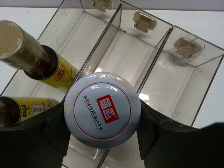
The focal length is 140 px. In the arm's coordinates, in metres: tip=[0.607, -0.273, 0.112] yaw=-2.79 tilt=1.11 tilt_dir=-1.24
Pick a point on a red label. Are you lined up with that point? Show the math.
Red label: at (102, 110)
Going straight down, the gripper lands at: (104, 100)
Offset right in the picture ≈ -0.001 m
Offset up in the picture ≈ -0.012 m
Picture right, in the arm's axes = (cos(yaw), sin(yaw)) = (cos(-2.79), sin(-2.79)) = (-0.939, -0.344)
Picture up, in the arm's axes = (-sin(yaw), cos(yaw)) = (0.344, -0.939)
Move = offset right * picture right + offset up * picture up = -0.001 * (-0.939, -0.344) + (-0.012) * (0.344, -0.939) = (-0.003, 0.012) m
New position = tip + move = (0.607, -0.273) + (-0.003, 0.012) = (0.604, -0.261) m
Distance to move = sqrt((-0.003)^2 + 0.012^2) = 0.012 m
Lined up (within 0.02 m)? 0.012 < 0.02, so yes
